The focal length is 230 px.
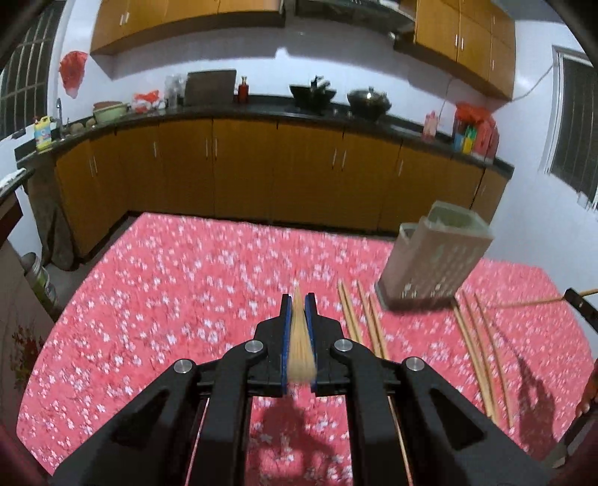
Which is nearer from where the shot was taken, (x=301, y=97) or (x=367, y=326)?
(x=367, y=326)

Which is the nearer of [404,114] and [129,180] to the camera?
[129,180]

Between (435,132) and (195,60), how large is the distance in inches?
84.65

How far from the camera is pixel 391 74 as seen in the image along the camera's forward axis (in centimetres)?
138.8

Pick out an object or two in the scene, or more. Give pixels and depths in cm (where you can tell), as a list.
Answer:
- kitchen counter (261,108)
- wooden chopstick (299,344)
- red flowered tablecloth (186,291): 27.4 cm
- beige perforated utensil holder (433,258): 23.9 cm

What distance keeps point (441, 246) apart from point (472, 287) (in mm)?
233

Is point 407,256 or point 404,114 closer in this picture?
point 407,256

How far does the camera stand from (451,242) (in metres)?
0.22

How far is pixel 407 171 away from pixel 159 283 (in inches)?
57.96

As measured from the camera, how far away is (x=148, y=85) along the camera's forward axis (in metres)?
1.33

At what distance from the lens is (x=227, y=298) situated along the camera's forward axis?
0.28 m

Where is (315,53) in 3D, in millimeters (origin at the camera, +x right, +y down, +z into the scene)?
(127, -1438, 1316)

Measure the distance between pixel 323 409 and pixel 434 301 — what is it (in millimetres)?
224

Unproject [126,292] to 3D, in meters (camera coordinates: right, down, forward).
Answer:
(-0.237, 0.068, 0.247)

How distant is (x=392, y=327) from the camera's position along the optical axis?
271 mm

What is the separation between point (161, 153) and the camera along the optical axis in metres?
1.20

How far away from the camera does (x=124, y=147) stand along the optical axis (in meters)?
1.13

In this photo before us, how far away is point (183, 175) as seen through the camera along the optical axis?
1.30 meters
